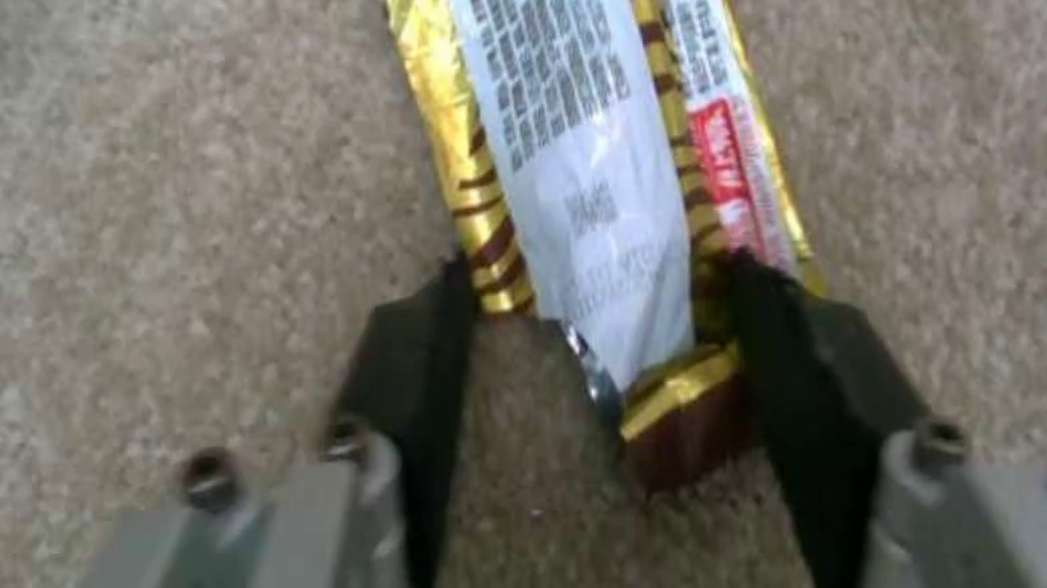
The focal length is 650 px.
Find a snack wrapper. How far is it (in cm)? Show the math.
Location: (601, 197)
Endpoints: (439, 177), (750, 78)
Size in pixels = √((750 − 439)² + (177 − 78)²) = 326 px
True size ≈ 6.0 cm
Depth = focal length × true size / size in pixels = 650 × 6.0 / 326 = 12.0 cm
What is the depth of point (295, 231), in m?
0.13
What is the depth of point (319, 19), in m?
0.14
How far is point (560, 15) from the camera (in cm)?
11.9
